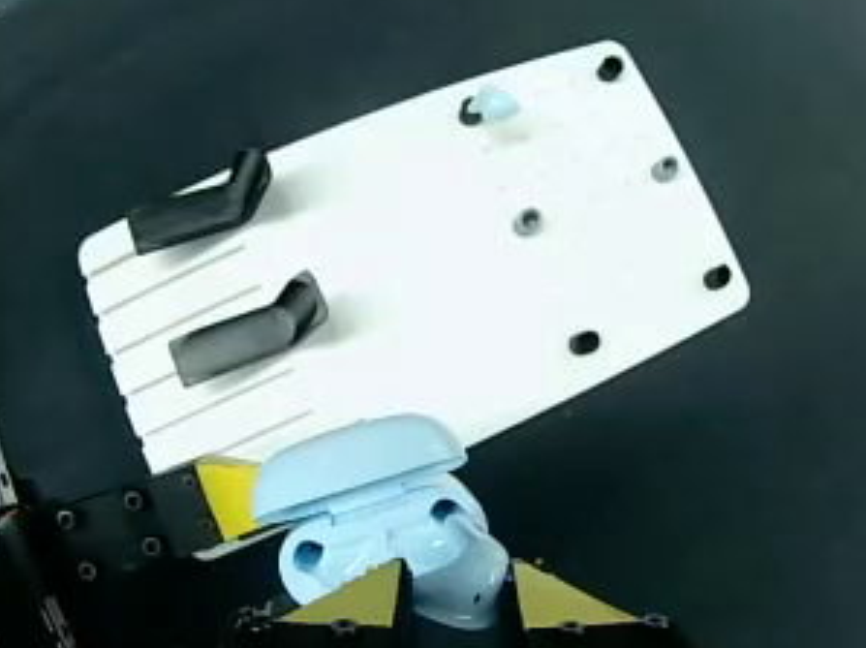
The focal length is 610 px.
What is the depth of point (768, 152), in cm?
31.4
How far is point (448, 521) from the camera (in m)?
0.130
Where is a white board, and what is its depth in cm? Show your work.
Pixel: (457, 309)
Edges: (350, 124), (474, 444)
Apparent size = √((474 − 350)² + (444 − 124)²) = 343 px
Actual size ≈ 15.8 cm
Distance from the camera = focal length × actual size ÷ apparent size = 610 × 15.8 ÷ 343 = 28.1 cm
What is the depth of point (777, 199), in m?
0.311
